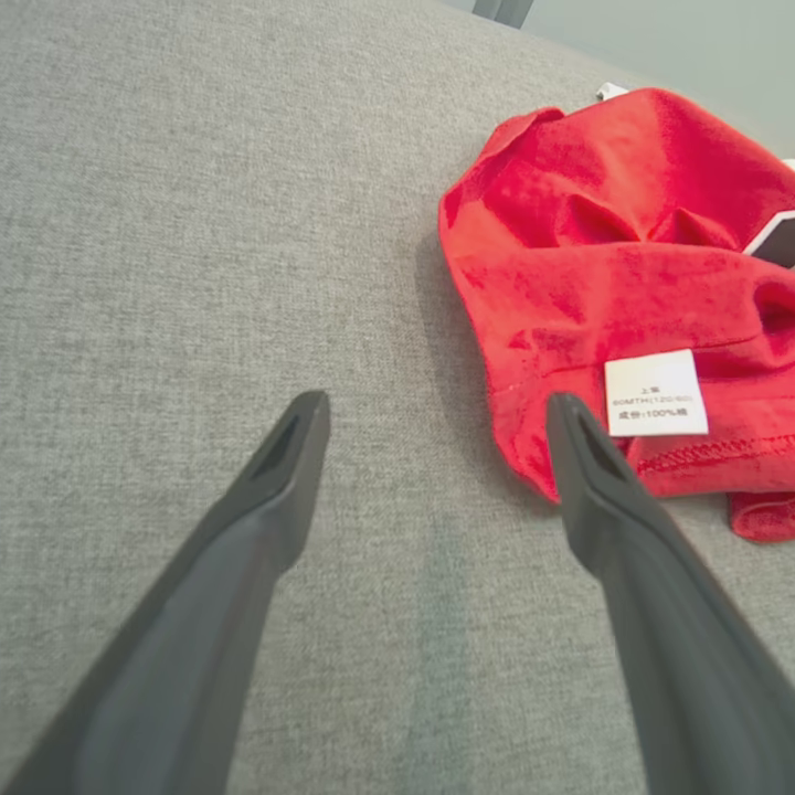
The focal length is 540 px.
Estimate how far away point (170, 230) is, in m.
0.152
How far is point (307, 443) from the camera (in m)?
0.091
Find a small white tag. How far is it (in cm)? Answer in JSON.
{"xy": [654, 388], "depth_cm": 15.4}
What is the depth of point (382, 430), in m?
0.144
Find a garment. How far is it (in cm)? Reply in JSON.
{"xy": [628, 180], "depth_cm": 20.1}
